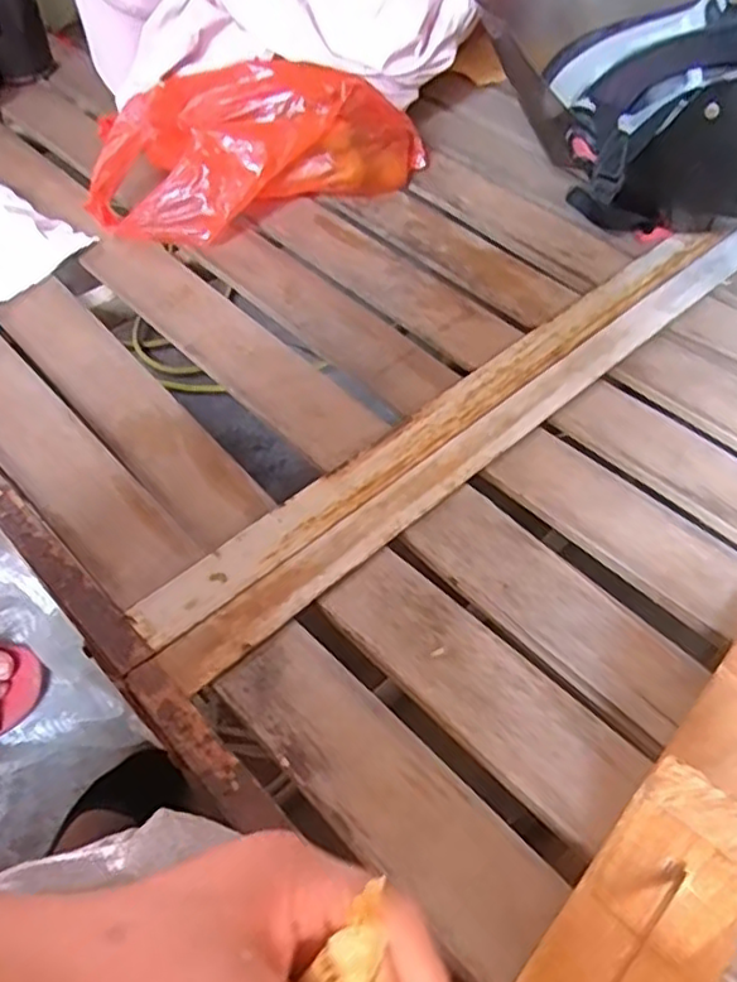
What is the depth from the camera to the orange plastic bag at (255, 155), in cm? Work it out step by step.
Edge pixels: (87, 209), (406, 114)
True size across the line of sight ≈ 29.6 cm
Size in the image = √((406 − 87)² + (209 − 114)²) = 333 px
Focal length ≈ 750 px
Depth = focal length × true size / size in the image = 750 × 29.6 / 333 = 66.7 cm
